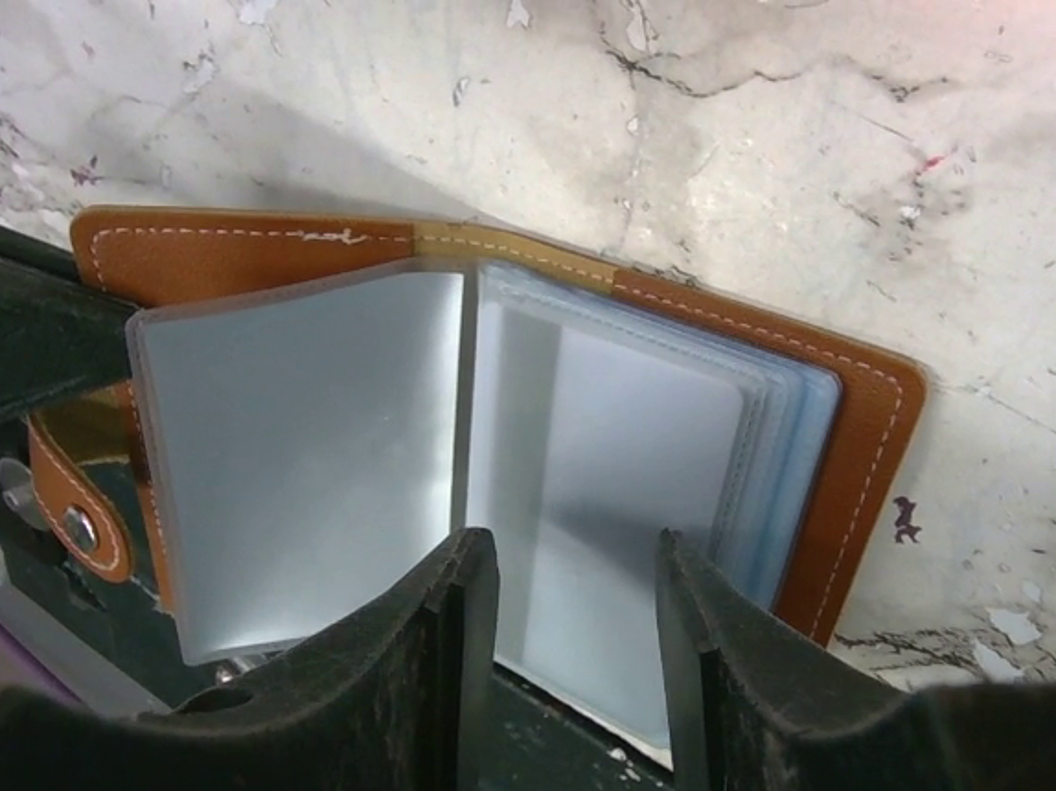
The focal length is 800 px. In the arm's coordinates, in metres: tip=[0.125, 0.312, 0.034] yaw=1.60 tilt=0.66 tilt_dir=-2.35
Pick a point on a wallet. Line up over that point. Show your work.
Wallet: at (411, 378)
Spot straight below the gripper: (602, 522)
Gap right in the picture ≈ -0.040 m
Gap up in the picture ≈ 0.025 m
Picture right, in the arm's axes = (cos(yaw), sin(yaw)) = (cos(1.60), sin(1.60)) = (-0.029, 1.000)
Picture up, in the arm's axes = (-sin(yaw), cos(yaw)) = (-1.000, -0.029)
Move = gap right × picture right + gap up × picture up = -0.040 × (-0.029, 1.000) + 0.025 × (-1.000, -0.029) = (-0.024, -0.041) m
Target = tip + move = (0.125, 0.312) + (-0.024, -0.041) = (0.101, 0.271) m
Distance to move = √((-0.024)² + (-0.041)²) = 0.048 m
Lined up before moving (within 0.02 m)? 0.048 ≥ 0.02, so no
